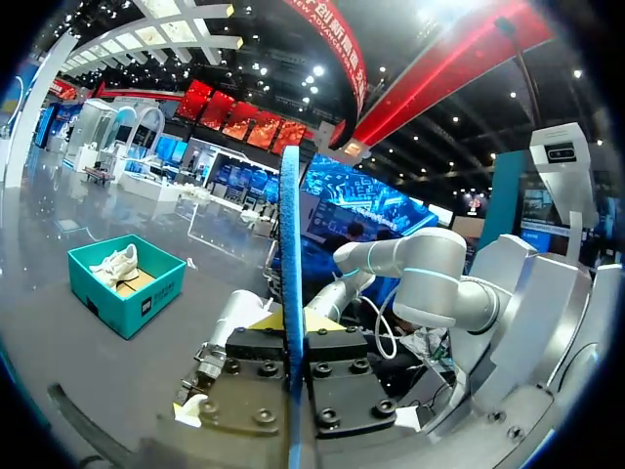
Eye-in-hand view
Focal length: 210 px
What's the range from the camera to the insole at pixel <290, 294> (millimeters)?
Somewhere near 85 millimeters.
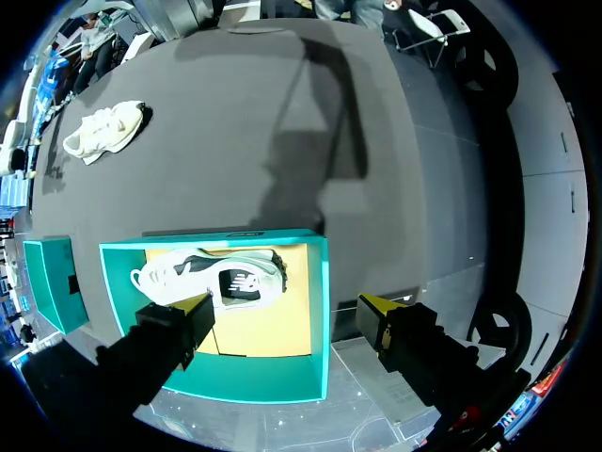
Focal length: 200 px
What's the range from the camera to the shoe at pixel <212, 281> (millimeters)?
Somewhere near 265 millimeters.
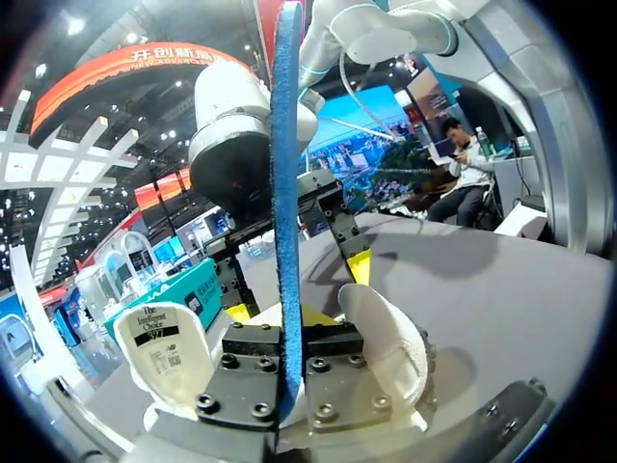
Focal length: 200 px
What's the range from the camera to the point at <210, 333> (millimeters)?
Somewhere near 401 millimeters.
